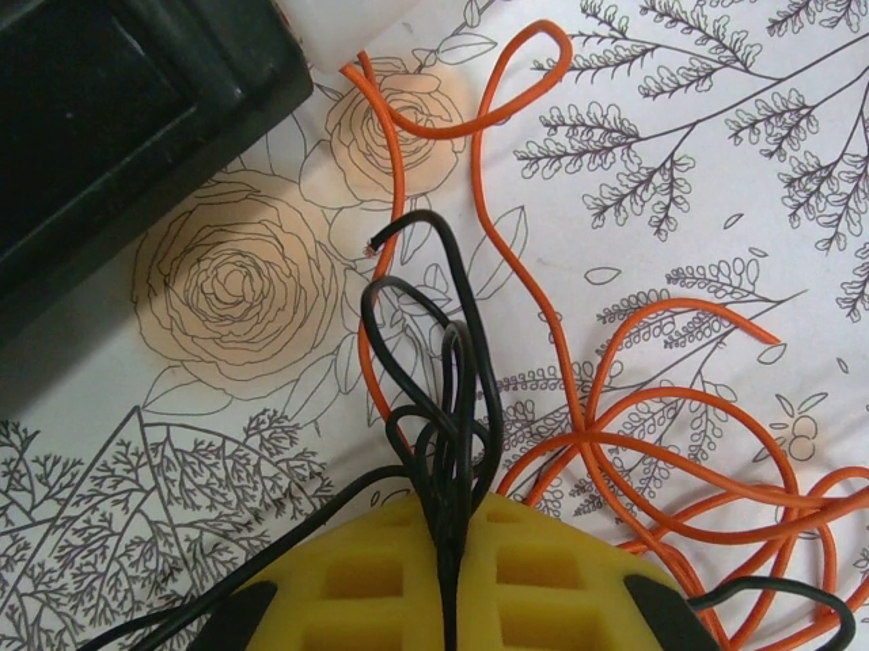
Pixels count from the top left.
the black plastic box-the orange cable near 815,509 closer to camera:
black plastic box
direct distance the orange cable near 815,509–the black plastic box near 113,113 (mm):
130
